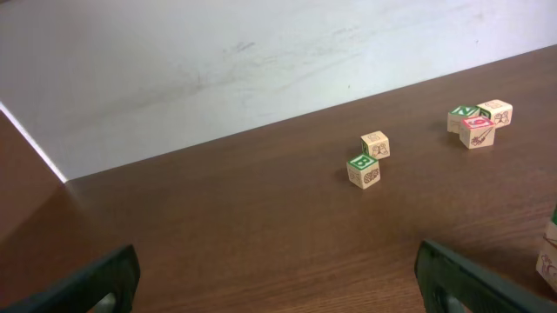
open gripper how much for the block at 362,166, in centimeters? 4.3
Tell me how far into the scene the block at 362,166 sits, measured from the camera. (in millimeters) 356
